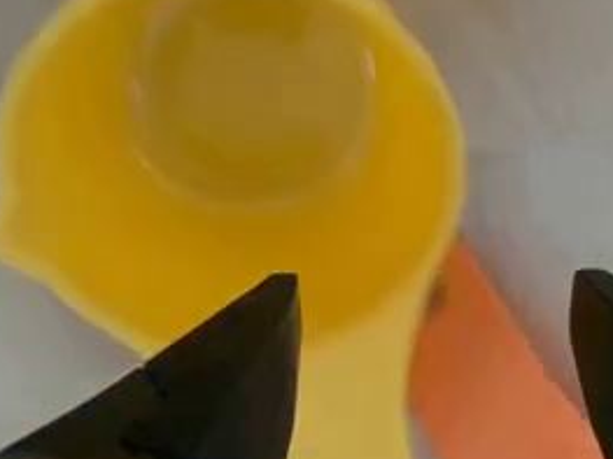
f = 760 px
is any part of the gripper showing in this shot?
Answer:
Yes, dark fingers at the edges
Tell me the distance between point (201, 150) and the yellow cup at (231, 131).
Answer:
0.8 cm
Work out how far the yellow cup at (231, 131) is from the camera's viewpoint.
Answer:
16.8 cm
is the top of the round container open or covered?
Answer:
Open
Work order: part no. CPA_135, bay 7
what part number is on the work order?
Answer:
CPA_135
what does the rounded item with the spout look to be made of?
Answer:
Plastic, by the look of it
